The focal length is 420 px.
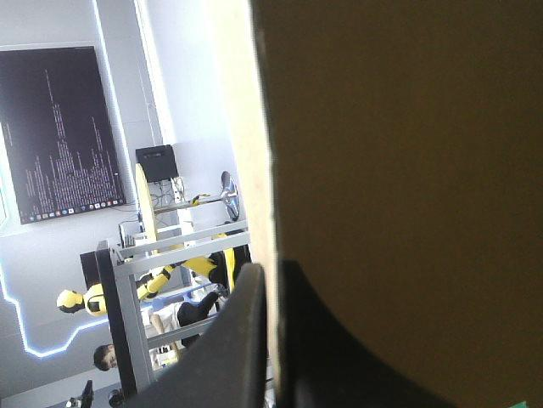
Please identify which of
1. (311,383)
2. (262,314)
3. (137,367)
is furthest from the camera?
(137,367)

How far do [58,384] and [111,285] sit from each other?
4.313 m

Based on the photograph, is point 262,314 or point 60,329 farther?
point 60,329

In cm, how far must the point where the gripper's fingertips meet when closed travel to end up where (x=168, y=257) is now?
155.6

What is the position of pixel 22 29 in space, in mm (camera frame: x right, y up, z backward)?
(-2972, 1861, -5131)

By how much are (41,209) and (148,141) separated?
1608 millimetres

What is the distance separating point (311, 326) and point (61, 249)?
6.002 metres

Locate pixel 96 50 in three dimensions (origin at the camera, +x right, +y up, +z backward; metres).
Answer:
(-2.208, 1.704, -5.441)

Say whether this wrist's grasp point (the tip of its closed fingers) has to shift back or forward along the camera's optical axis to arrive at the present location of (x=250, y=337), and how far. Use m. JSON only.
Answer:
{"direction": "back", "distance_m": 0.041}

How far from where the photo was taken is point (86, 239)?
5.532 meters

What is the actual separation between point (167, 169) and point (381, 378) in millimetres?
5528

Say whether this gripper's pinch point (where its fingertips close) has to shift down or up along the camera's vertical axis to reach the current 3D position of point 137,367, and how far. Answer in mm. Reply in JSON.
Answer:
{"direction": "down", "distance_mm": 733}

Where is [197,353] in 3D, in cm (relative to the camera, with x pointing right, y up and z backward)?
(-1.3, -3.0, -7.5)

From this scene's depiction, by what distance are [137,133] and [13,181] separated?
167.0 cm

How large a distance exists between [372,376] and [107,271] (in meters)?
1.863

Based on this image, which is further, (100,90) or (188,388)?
(100,90)

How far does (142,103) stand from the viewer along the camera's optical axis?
5.560m

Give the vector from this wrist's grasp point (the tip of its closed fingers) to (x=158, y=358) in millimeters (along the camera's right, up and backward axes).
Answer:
(-954, -1488, -3548)

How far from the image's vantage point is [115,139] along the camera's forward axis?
5611 millimetres

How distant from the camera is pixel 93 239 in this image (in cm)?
556.0

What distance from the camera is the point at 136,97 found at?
553.0 centimetres

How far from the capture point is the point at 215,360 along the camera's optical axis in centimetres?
7.2

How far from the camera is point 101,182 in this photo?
5.683 meters

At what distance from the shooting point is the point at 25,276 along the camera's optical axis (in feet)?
16.975

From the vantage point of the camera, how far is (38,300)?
514.7cm

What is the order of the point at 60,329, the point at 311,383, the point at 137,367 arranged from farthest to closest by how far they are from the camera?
1. the point at 60,329
2. the point at 137,367
3. the point at 311,383
